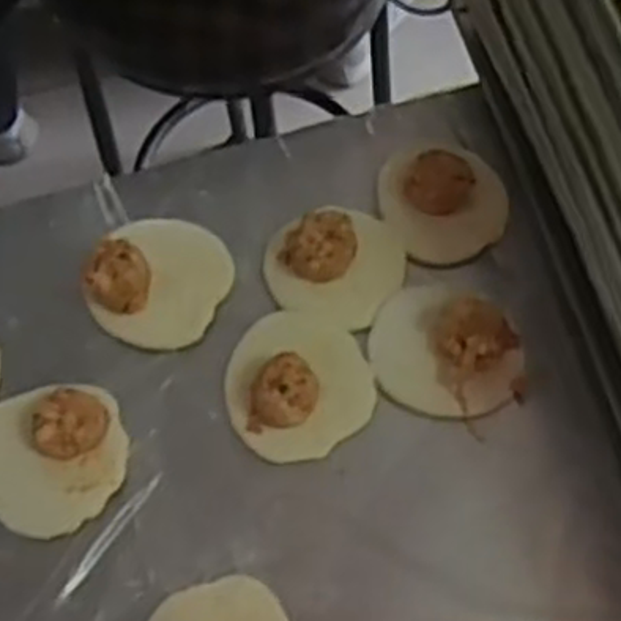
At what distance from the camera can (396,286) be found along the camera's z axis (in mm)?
653

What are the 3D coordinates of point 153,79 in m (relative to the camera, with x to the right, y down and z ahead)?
(-0.138, -0.202, 0.984)

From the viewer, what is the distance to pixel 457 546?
585 mm

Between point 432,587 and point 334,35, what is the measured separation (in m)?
0.545

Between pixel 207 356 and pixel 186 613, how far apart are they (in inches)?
6.14

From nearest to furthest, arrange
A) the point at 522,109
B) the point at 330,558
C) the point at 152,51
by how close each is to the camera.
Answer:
the point at 330,558
the point at 522,109
the point at 152,51

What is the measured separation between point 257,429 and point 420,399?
3.82 inches

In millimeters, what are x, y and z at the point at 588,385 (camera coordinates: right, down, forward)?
(167, 45, 623)

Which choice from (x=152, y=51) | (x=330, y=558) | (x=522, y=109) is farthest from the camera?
(x=152, y=51)

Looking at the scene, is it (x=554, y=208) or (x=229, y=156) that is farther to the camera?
(x=229, y=156)

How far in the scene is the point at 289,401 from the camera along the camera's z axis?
1.964ft

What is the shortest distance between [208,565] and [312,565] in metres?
0.058

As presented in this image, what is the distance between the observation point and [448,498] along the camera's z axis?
1.960 feet

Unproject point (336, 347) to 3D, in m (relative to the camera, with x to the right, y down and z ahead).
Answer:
(0.016, 0.023, 0.636)

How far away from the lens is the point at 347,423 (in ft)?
2.023

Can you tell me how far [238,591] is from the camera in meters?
0.568

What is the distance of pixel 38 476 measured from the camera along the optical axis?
1.960ft

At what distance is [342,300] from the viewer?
0.651 metres

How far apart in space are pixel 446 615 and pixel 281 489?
0.119m

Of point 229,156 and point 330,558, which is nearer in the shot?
point 330,558

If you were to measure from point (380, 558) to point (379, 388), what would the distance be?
102mm

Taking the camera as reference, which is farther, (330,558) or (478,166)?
(478,166)

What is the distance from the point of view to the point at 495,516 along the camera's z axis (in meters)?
0.592
